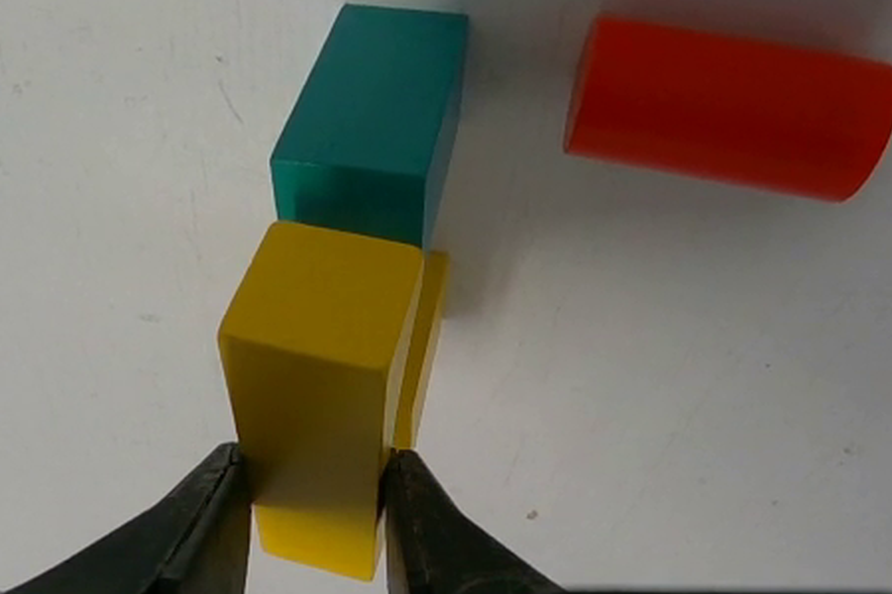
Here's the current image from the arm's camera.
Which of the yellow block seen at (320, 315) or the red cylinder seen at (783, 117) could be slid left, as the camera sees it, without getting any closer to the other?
The yellow block.
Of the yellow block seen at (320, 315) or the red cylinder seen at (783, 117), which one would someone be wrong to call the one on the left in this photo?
The red cylinder.
